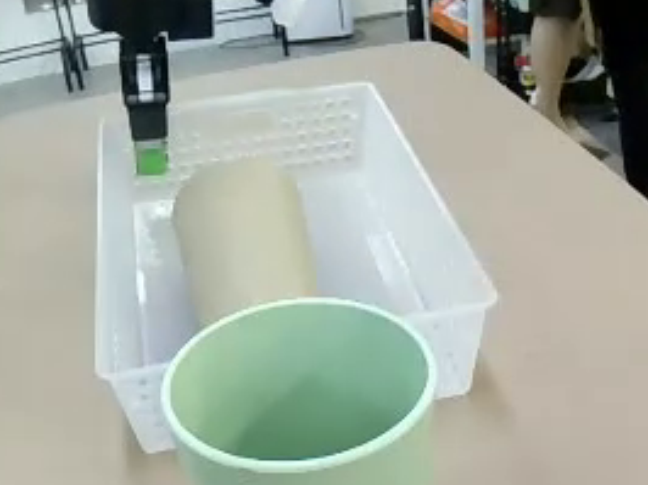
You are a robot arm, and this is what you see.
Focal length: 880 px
<question>For my depth test, please say which of the point at (45,293) and the point at (529,135) is the farther object. Return JSON.</question>
<answer>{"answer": "point at (529,135)"}</answer>
<question>Could you estimate how far the point at (10,332) is from the camera, in cm? Return JSON.</question>
<answer>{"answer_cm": 60.6}</answer>
<question>Tell me the distance between the camera and the point at (356,201). Measure in cm. Return JSON.</question>
<answer>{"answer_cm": 71.3}</answer>
<question>When you look at this photo, can you tell me which of the two, the point at (524,123) or the point at (96,471), is positioned farther away from the camera that took it? Return JSON.</question>
<answer>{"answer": "point at (524,123)"}</answer>
<question>How far is the point at (473,1) from where the picture was taken, in cm? Return JSON.</question>
<answer>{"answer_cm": 293.5}</answer>
<question>How far does the point at (356,201) sit from the point at (45,293), in cm? Return JSON.</question>
<answer>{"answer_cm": 25.7}</answer>
